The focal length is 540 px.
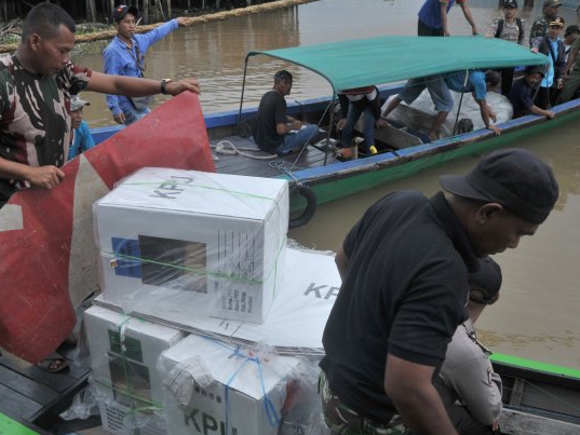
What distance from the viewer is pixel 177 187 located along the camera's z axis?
2.41 metres

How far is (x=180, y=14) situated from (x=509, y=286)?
74.8ft

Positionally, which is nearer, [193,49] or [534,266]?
[534,266]

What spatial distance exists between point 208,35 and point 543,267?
1690 centimetres

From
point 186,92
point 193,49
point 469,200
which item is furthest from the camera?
point 193,49

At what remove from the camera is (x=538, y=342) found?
4.73 metres

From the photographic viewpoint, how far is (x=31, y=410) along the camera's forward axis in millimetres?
2692

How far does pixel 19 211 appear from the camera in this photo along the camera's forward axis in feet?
7.52

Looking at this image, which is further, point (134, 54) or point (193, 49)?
point (193, 49)

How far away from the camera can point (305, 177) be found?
5.69 m

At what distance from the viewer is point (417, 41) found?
7143mm

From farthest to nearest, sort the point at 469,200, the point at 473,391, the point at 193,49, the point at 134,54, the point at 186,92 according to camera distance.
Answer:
1. the point at 193,49
2. the point at 134,54
3. the point at 186,92
4. the point at 473,391
5. the point at 469,200

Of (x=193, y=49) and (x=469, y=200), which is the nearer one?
(x=469, y=200)

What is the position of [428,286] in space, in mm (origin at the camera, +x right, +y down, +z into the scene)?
(368, 186, 1450)

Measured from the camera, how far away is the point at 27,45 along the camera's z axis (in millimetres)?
2552

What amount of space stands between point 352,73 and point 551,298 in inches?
117

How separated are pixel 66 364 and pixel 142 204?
1378mm

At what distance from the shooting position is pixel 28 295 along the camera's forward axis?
235cm

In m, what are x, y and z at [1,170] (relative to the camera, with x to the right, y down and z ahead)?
(-1.27, -0.21, 2.32)

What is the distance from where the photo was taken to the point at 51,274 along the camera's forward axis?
244 cm

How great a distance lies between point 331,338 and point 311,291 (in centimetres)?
73

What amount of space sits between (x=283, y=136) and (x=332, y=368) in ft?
16.4

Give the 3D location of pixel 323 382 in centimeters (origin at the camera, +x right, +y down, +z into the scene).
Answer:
(12, 62, 199)
